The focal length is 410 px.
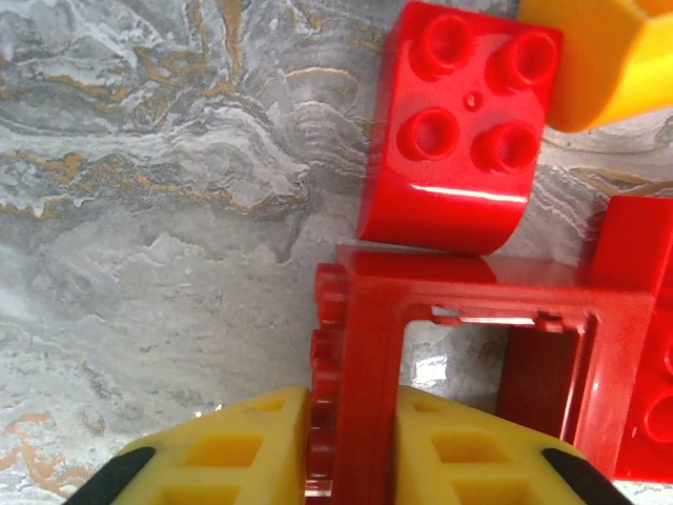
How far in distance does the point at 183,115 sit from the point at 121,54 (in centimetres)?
1.8

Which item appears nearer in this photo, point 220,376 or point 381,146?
point 381,146

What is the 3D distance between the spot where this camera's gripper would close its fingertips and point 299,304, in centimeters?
2.7

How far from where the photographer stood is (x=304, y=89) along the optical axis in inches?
3.68

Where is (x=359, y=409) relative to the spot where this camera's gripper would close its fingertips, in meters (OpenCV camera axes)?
(0.002, -0.007, -0.019)

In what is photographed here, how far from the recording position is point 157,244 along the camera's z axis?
9.6cm

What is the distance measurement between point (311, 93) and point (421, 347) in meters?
0.068

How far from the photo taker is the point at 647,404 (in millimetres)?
92

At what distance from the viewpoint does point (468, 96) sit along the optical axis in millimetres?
79

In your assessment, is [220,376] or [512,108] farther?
[220,376]

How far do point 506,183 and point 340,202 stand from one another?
0.037 meters

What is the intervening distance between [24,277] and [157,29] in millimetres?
64

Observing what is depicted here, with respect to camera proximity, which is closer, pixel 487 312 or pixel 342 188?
pixel 487 312

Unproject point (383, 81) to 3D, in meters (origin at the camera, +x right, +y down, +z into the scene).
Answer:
(0.009, -0.037, 0.088)

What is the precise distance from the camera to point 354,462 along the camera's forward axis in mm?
75

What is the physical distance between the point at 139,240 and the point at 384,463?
0.235ft

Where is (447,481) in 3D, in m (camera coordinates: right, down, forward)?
(0.014, 0.031, 0.055)

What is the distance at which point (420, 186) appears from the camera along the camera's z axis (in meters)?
0.081

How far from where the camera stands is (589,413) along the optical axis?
80 millimetres

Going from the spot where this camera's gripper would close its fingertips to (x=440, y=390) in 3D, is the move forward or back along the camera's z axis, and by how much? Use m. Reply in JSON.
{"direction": "forward", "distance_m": 0.017}

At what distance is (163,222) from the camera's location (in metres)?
0.095

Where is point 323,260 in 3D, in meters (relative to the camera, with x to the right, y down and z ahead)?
(-0.004, 0.002, 0.101)

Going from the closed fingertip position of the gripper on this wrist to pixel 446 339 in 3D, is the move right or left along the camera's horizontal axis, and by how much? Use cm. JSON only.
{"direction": "right", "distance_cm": 2.6}

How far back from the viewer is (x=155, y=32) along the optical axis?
0.088 meters

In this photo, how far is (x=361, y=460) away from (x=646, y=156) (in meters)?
0.102
